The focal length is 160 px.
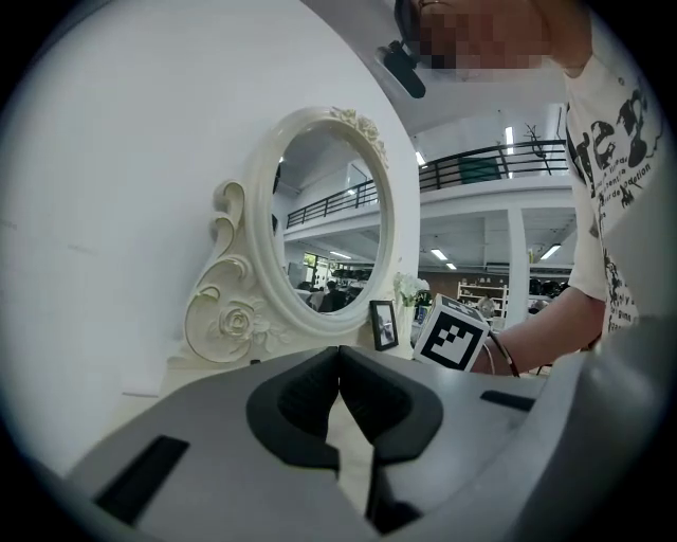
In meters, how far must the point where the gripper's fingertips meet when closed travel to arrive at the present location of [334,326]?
0.302

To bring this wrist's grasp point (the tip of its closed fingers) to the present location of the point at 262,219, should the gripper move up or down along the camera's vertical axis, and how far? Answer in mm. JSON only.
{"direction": "up", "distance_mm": 142}

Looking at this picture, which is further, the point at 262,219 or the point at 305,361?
the point at 262,219

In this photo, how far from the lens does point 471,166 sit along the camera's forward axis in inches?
88.35

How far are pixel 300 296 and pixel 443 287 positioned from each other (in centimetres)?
627.8

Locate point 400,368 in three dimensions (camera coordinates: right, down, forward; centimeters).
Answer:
(3.2, 5.1, 7.2)

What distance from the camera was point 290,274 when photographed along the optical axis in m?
0.339

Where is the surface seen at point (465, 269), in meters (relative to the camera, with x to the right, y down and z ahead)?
(4.539, -0.007, 4.801)

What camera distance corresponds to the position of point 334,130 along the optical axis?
1.331ft

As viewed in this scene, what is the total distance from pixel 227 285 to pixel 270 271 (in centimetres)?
7.7

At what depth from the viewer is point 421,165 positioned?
300.4 centimetres

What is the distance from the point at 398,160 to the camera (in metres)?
0.690

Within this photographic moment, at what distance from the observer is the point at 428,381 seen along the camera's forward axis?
58mm

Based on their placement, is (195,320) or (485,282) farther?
(485,282)

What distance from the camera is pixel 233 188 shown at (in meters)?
0.221

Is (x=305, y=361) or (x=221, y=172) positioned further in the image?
(x=221, y=172)

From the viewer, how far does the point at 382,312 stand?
0.511 m

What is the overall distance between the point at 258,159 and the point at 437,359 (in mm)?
406

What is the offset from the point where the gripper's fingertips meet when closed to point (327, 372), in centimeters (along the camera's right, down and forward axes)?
(-1.5, 1.0, -2.1)

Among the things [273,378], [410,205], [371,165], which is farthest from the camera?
[410,205]

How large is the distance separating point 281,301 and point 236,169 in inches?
11.10

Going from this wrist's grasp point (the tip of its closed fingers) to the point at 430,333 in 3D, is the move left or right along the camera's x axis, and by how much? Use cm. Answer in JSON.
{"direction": "right", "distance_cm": 9.0}

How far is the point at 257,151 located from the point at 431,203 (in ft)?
10.819

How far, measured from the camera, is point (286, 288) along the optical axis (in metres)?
0.300

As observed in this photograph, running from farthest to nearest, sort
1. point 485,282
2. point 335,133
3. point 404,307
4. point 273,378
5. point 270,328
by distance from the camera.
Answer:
point 485,282 > point 404,307 > point 335,133 > point 270,328 > point 273,378

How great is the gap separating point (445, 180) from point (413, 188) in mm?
2736

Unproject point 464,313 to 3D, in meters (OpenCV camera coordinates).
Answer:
(0.135, 0.047, 0.141)
